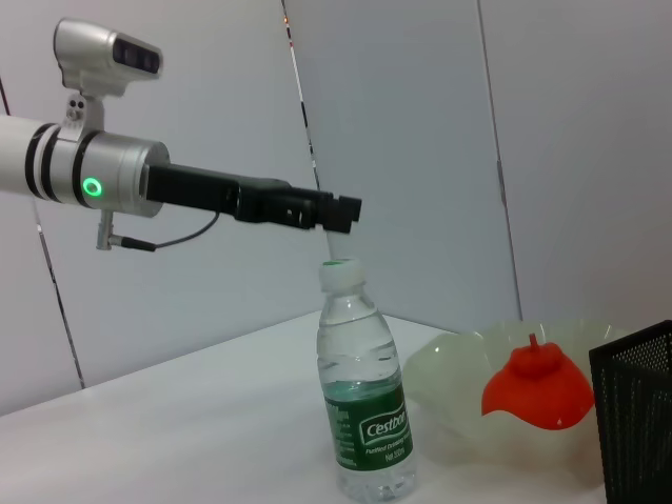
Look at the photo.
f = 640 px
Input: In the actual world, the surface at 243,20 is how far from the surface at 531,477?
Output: Straight line: 74.6 centimeters.
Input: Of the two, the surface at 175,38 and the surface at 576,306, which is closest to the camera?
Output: Pretty sure it's the surface at 576,306.
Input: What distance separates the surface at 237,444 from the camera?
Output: About 62.0 centimeters from the camera.
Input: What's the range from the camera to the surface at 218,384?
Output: About 79.3 centimeters.
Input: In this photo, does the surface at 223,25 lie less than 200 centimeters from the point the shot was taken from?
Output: Yes.
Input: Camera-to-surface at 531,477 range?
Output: 47.4 centimeters or so.
